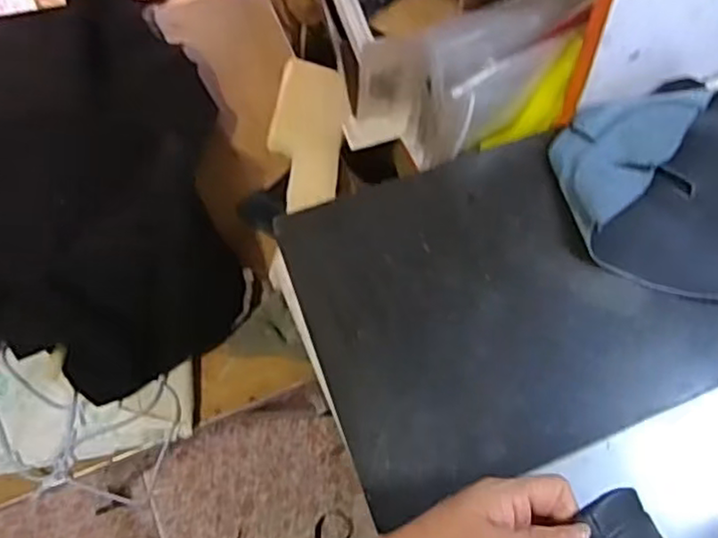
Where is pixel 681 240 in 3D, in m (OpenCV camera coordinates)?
(0.254, -0.023, 0.498)

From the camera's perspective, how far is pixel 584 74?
0.523 metres

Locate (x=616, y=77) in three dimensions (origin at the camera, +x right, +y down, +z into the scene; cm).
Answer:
(21.3, -15.8, 53.4)

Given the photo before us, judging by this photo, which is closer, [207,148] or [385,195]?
[385,195]

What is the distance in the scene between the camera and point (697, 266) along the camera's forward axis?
48.6 centimetres

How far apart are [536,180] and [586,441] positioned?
0.719 feet

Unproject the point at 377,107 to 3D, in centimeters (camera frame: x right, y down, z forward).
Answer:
(2.4, -17.6, 73.9)

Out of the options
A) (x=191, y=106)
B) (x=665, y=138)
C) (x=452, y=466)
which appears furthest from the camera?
(x=191, y=106)

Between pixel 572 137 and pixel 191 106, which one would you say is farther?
pixel 191 106

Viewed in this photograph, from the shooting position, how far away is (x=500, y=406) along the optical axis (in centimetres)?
46.8

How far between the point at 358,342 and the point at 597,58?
286 millimetres

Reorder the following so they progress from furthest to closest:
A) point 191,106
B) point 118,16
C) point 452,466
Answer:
point 118,16
point 191,106
point 452,466

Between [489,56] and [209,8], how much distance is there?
63.2 centimetres

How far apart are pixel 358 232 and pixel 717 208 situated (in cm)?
28.6

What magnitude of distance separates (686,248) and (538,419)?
0.593ft

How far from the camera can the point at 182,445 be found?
4.162 feet

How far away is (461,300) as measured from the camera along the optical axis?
503mm

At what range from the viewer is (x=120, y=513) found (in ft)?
4.039

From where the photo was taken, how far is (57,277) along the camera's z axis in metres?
0.722

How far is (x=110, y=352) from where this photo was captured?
73.7 centimetres

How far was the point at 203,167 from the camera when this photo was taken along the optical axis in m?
0.900

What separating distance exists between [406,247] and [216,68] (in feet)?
1.851

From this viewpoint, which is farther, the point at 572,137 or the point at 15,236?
the point at 15,236
